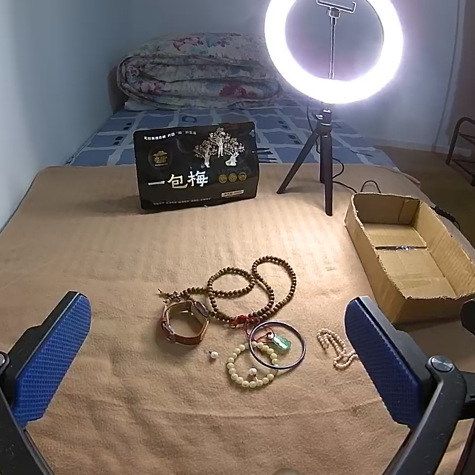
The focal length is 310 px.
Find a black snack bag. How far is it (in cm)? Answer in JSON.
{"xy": [197, 166], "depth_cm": 57.8}
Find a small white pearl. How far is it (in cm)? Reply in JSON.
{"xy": [214, 355], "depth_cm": 32.8}
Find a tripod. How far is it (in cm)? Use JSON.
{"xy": [333, 35], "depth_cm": 45.2}
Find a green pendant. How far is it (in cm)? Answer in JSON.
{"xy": [280, 342], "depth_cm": 34.3}
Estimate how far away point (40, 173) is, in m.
0.68
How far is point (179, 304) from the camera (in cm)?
38.0
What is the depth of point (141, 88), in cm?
120.8
